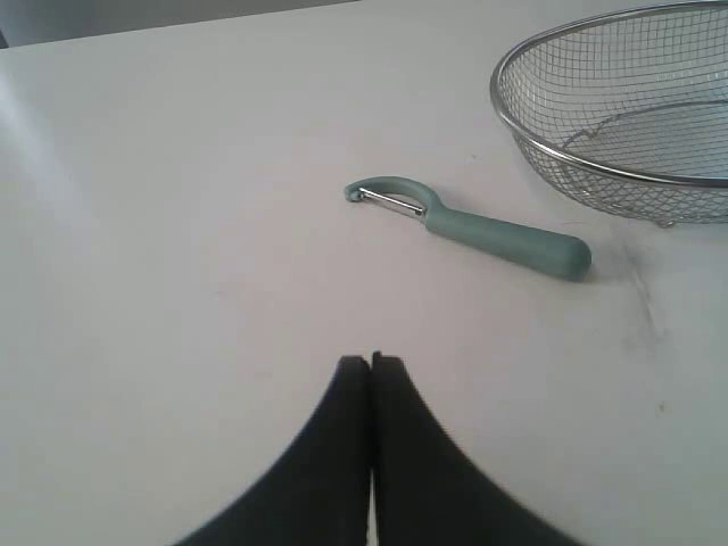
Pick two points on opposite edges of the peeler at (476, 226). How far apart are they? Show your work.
Physical size ~ 16.4 cm
Edge pixels: (352, 183), (591, 266)
Size in the image = sqrt((591 - 352)**2 + (266 - 183)**2) = 253 px
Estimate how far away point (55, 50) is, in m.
0.66
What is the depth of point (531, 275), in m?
0.32
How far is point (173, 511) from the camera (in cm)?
23.0
